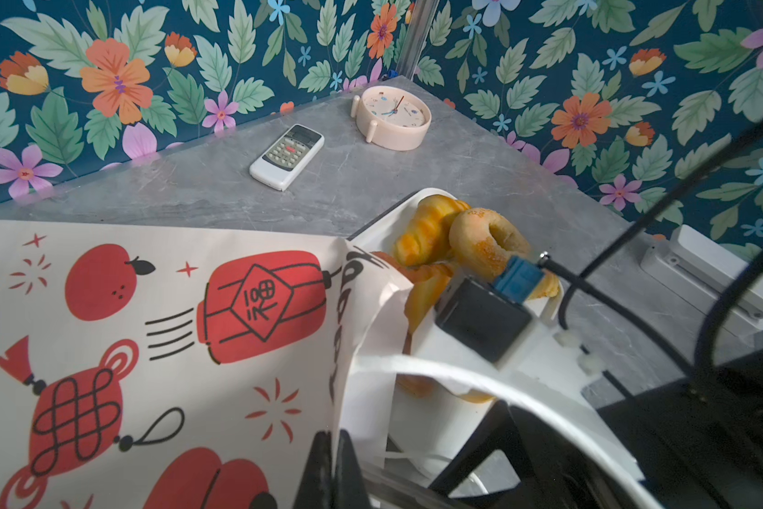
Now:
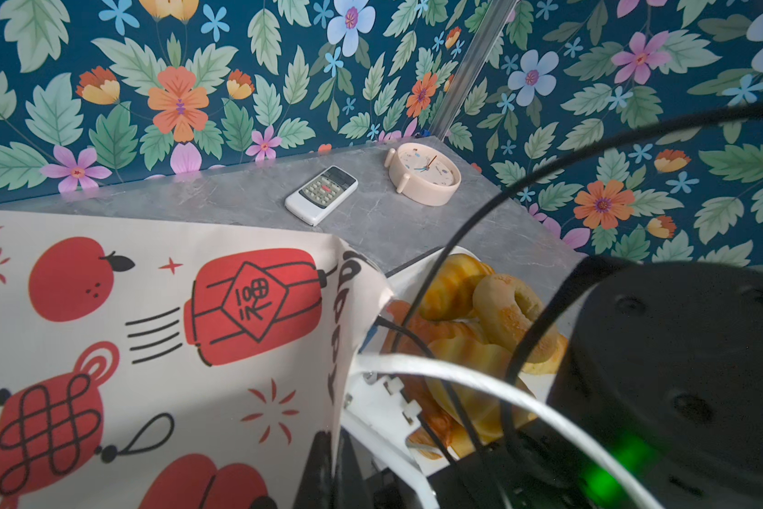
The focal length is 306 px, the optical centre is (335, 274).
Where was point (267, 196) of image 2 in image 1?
[230, 168]
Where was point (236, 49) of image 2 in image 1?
[166, 9]
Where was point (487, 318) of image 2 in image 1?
[463, 254]
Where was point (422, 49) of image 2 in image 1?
out of view
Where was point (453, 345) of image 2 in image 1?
[429, 284]
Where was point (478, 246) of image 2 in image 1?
[455, 185]
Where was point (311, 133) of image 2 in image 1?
[269, 92]
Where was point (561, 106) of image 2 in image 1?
[529, 20]
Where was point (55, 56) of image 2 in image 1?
out of view
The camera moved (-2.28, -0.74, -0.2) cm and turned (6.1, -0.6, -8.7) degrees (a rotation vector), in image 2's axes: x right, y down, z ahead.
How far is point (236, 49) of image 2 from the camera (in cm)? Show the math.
In image 1: (166, 9)
Lens distortion: small, but non-square pixels can throw off triangulation
Depth: about 37.7 cm
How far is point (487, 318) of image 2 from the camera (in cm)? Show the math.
In image 1: (463, 254)
Lens distortion: small
Without the rotation = (463, 254) rotated by (-6.1, 0.6, 8.7) degrees = (466, 306)
Parallax in x = 466 - 487 = -21 px
Pixels from centre = 466 - 335 = 131 px
Depth = (focal length * move right - pixels from centre * move ahead) / parallax = (306 * (-2.28) - 131 * (-0.2)) / (-21) = (-697.68 - (-26.2)) / (-21) = -671.48 / (-21) = 32.0 cm
